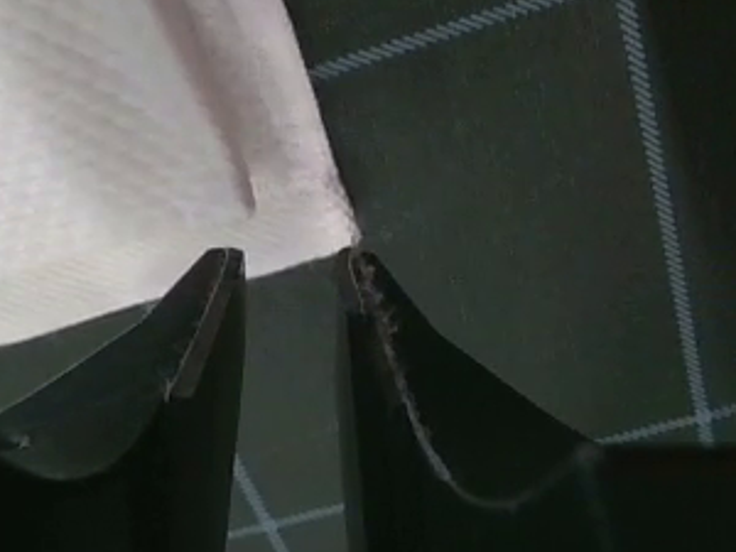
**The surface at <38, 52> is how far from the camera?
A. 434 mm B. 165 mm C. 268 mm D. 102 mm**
B

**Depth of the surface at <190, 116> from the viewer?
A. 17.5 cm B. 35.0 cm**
A

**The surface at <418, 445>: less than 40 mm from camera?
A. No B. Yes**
A

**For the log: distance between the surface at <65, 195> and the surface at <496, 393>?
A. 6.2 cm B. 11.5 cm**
B

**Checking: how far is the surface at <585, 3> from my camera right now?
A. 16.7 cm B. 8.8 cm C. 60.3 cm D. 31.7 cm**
A

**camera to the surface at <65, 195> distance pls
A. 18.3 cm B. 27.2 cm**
A

